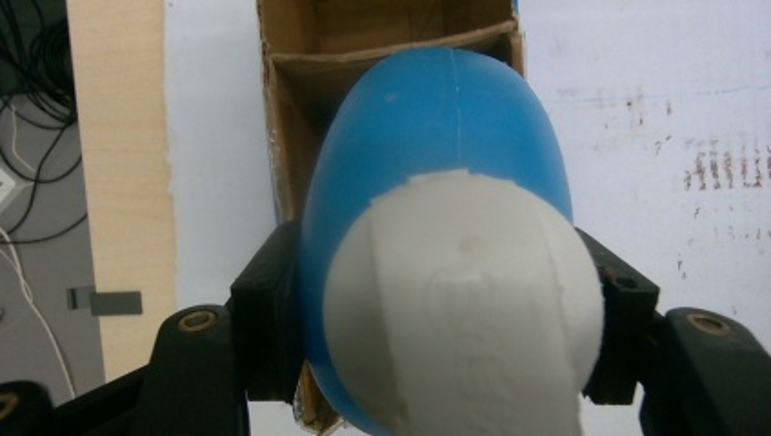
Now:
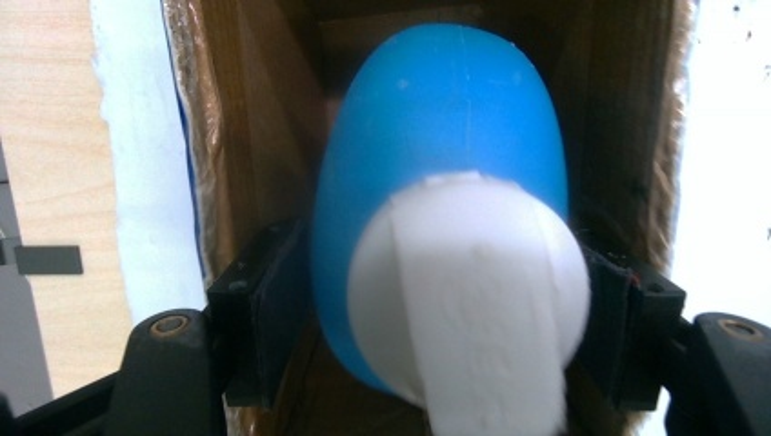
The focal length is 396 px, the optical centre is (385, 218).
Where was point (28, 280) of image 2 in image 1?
[98, 320]
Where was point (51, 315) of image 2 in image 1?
[114, 349]
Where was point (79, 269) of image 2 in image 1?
[139, 310]
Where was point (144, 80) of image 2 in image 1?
[202, 165]
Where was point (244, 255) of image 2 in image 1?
on the gripper
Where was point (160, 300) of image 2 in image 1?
hidden
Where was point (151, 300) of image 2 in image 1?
hidden
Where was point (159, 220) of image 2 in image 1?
[207, 269]
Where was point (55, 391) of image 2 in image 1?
hidden
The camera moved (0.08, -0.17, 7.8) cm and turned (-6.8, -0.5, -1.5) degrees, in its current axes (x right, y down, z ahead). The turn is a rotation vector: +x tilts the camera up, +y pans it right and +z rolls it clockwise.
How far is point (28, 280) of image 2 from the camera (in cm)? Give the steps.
Same point in image 1: (98, 320)
Lens distortion: small
Without the rotation = (98, 320) rotated by (6.8, 0.5, 1.5) degrees = (108, 263)
Disparity in x = 108 - 28 = 80 px
Pixels from centre = 108 - 385 = -277 px
Depth = (focal length * move right - pixels from centre * move ahead) / disparity = (396 * 0.08 - (-277) * 7.8) / 80 = (31.68 - (-2160.6)) / 80 = 2192.28 / 80 = 27.4 cm
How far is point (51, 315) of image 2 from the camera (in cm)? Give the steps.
Same point in image 1: (114, 349)
Lens distortion: small
Without the rotation = (114, 349) rotated by (6.8, 0.5, 1.5) degrees = (124, 291)
Disparity in x = 124 - 51 = 73 px
Pixels from centre = 124 - 385 = -261 px
Depth = (focal length * move right - pixels from centre * move ahead) / disparity = (396 * 0.08 - (-261) * 7.8) / 73 = (31.68 - (-2035.8)) / 73 = 2067.48 / 73 = 28.3 cm
